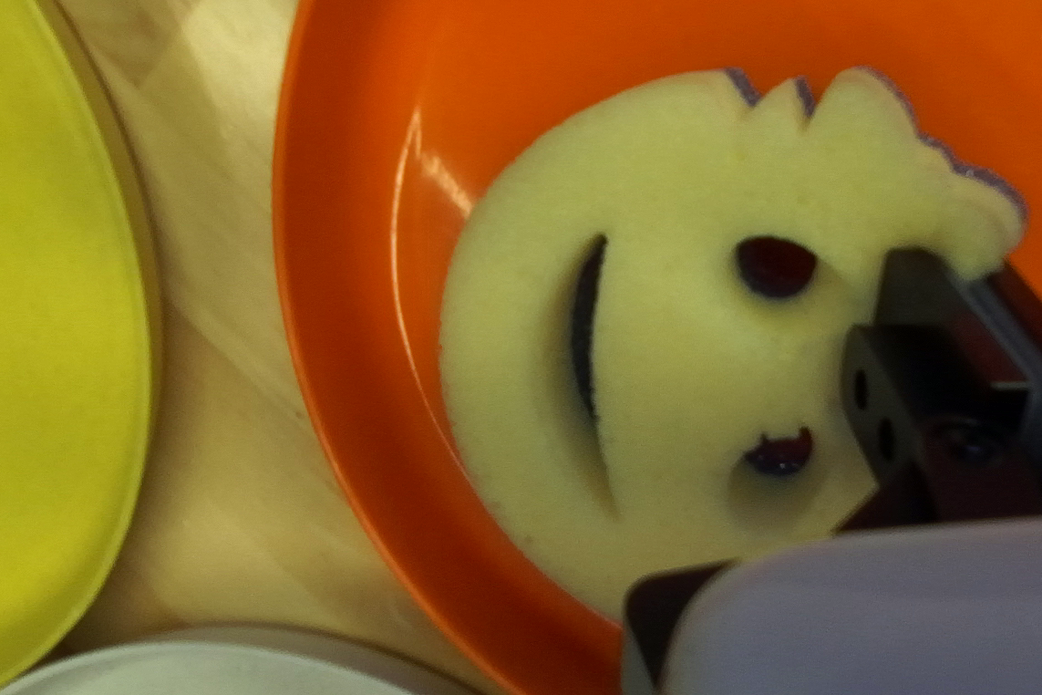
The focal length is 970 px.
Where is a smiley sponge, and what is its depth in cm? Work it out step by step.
Location: (677, 239)
Opposite edges: (510, 534), (895, 91)
Apparent size = √((895 − 510)² + (534 − 91)²) = 587 px
Actual size ≈ 10.5 cm
Depth = focal length × actual size ÷ apparent size = 970 × 10.5 ÷ 587 = 17.4 cm
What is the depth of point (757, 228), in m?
0.157
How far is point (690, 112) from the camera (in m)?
0.157
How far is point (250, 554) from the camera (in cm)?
25.8
